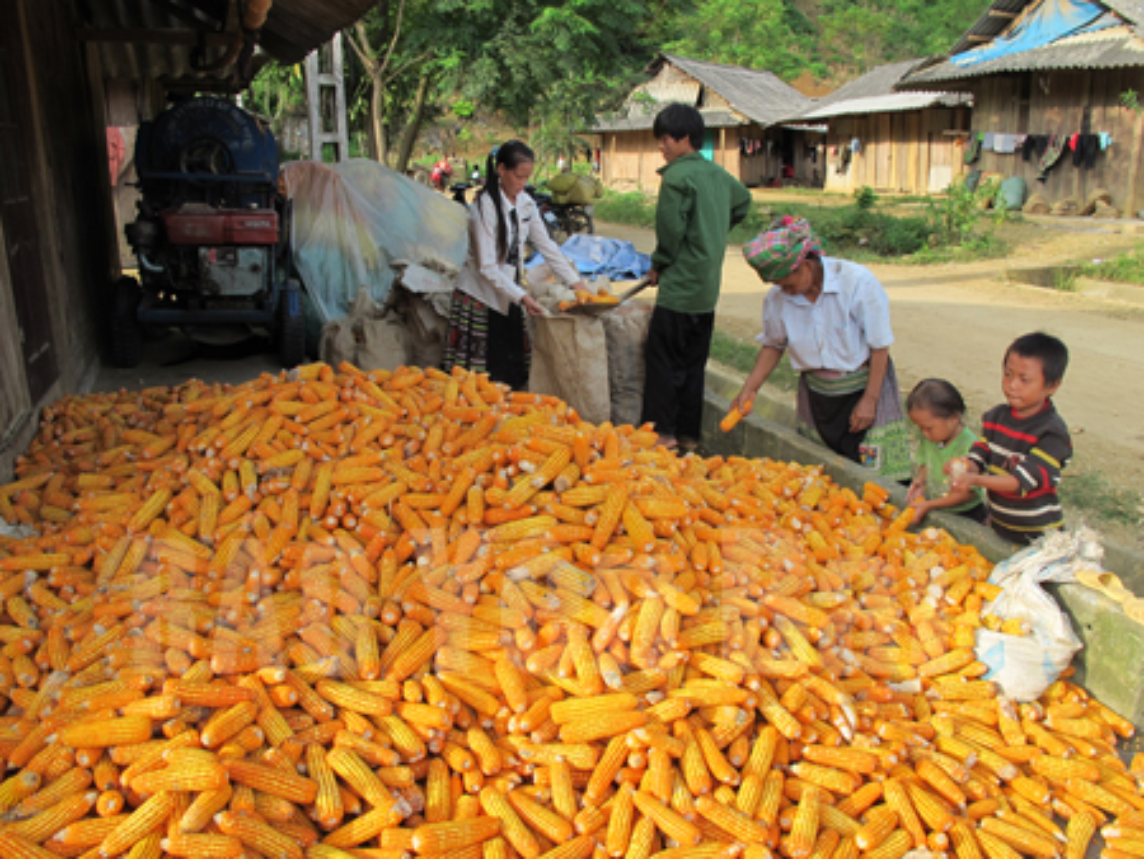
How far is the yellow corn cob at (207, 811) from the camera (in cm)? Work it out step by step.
Endpoints: (227, 785), (181, 833)
Real span ~ 17.4 cm
Apparent span = sqrt((227 - 181)**2 + (833 - 785)**2) = 66 px
Focal length ~ 850 px
Distance = focal length * real span / apparent span = 850 * 17.4 / 66 = 224.1 cm
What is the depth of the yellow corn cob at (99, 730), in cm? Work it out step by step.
Endpoints: (58, 739), (152, 727)
Real span ~ 27.0 cm
Apparent span = sqrt((152 - 58)**2 + (739 - 727)**2) = 95 px
Distance = focal length * real span / apparent span = 850 * 27.0 / 95 = 241.6 cm
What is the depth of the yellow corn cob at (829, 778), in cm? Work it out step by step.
Endpoints: (789, 766), (857, 787)
Real span ~ 21.6 cm
Apparent span = sqrt((857 - 789)**2 + (787 - 766)**2) = 71 px
Distance = focal length * real span / apparent span = 850 * 21.6 / 71 = 258.6 cm
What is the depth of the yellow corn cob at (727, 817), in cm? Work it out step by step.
Endpoints: (695, 800), (768, 843)
Real span ~ 23.3 cm
Apparent span = sqrt((768 - 695)**2 + (843 - 800)**2) = 85 px
Distance = focal length * real span / apparent span = 850 * 23.3 / 85 = 233.0 cm
